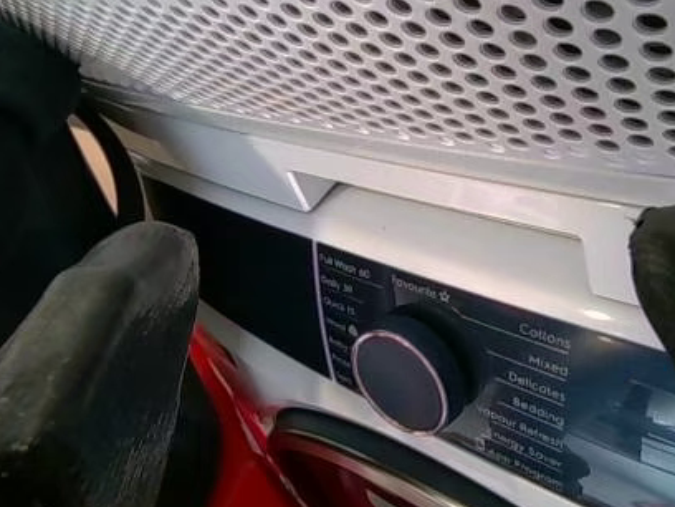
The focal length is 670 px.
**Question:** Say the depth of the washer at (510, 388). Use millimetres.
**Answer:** Depth: 244 mm.

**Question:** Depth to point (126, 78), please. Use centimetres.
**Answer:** The camera is 25.7 cm from point (126, 78).

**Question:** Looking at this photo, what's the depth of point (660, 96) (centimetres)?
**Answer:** Approximately 12.2 cm.

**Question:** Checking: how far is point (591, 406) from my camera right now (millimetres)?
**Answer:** Close to 220 mm.

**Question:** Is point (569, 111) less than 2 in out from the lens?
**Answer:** no

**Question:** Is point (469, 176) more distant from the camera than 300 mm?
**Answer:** no

